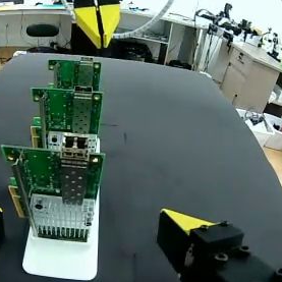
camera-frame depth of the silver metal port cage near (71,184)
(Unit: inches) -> 4.8
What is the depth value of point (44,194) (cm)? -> 13.9
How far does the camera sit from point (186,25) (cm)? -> 253.3
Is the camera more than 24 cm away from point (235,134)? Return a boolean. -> True
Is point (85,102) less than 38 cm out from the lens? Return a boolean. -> True
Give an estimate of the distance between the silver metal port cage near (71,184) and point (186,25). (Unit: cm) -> 294.0
